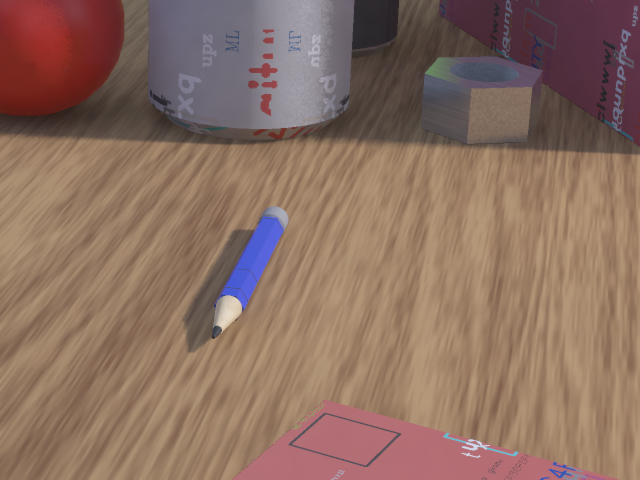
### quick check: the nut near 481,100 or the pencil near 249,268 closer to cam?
pencil

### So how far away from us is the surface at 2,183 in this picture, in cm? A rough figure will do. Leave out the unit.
56

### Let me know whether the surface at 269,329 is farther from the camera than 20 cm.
yes

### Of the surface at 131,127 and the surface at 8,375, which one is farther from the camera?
surface at 131,127

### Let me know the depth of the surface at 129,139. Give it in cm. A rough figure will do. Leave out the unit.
60

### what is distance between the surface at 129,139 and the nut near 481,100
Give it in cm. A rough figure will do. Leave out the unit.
12

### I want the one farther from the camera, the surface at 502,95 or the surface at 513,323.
surface at 502,95

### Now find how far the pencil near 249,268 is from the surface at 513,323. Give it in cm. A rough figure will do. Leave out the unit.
7

